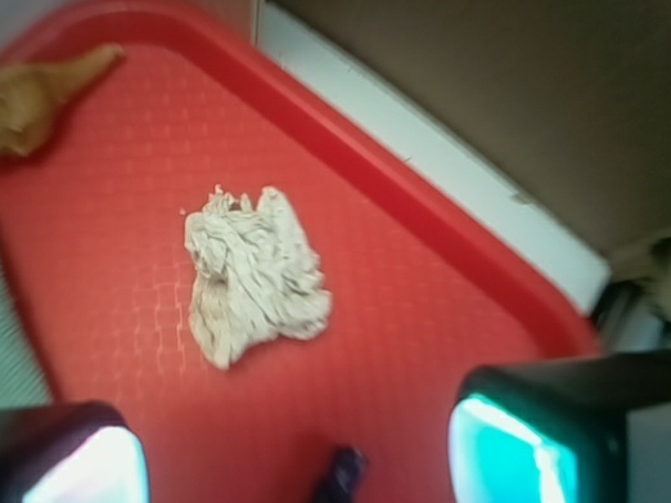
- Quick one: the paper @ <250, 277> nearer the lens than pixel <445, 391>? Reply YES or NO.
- YES
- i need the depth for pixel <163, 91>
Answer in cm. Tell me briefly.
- Depth: 18.4 centimeters.
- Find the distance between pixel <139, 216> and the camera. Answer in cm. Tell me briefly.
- Somewhere near 16.8 centimeters.
